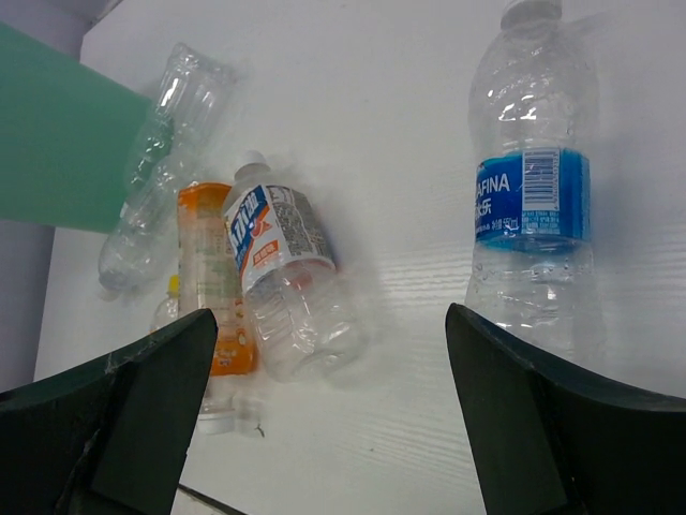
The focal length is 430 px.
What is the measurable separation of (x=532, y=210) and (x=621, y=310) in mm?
81

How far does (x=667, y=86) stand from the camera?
0.219 metres

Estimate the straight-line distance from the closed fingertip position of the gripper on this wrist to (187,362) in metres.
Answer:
0.050

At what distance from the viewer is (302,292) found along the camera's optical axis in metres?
0.295

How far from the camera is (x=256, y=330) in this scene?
30.0 centimetres

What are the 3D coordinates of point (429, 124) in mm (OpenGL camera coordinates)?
(60, 97, -303)

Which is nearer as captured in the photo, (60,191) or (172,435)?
(172,435)

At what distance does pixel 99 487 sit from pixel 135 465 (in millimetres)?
13

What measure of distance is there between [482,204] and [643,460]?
0.170 metres

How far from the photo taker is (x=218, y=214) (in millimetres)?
368

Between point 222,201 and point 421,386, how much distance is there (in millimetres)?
228

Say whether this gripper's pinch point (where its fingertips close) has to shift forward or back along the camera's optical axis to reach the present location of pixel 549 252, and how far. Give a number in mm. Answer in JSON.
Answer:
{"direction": "forward", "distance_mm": 69}

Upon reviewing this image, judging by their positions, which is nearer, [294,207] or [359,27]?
[294,207]

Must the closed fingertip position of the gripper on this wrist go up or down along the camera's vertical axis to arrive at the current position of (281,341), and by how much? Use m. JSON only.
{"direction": "down", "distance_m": 0.035}

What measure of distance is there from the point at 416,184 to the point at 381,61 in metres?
0.113

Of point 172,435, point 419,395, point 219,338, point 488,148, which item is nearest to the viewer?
point 172,435

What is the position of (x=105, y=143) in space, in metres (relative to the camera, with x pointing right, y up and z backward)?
(-0.267, 0.131, -0.469)

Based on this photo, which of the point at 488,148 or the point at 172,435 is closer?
the point at 172,435

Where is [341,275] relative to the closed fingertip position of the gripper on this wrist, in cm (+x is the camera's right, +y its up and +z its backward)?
(0.2, 0.8, -18.3)

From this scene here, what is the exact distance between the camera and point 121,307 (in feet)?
1.798

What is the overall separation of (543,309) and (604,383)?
0.158 metres

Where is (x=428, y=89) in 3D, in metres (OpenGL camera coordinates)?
(0.061, 0.125, -0.308)

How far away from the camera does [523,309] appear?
225 mm

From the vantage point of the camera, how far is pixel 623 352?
0.704 feet

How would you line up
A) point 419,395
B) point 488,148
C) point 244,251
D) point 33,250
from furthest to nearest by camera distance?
point 33,250, point 244,251, point 419,395, point 488,148

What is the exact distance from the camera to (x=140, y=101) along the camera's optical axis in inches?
19.45

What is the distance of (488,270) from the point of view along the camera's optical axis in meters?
0.216
